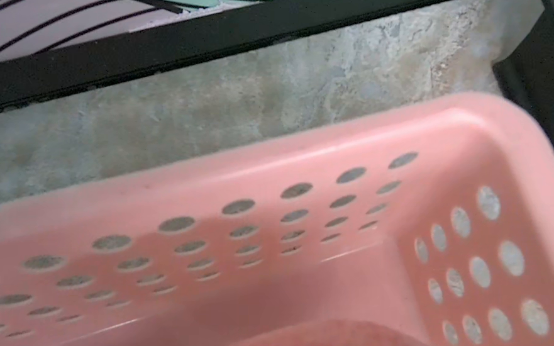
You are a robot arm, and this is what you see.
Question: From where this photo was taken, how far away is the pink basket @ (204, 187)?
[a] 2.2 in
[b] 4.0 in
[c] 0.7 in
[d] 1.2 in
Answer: b

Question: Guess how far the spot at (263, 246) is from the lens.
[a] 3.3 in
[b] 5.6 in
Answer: b

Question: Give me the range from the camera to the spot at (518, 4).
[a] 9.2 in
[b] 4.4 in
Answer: a

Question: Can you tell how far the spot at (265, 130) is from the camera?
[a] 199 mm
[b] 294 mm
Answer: a

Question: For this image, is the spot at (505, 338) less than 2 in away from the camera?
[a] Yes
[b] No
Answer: b

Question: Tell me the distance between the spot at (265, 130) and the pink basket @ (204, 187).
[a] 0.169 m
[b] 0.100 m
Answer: b

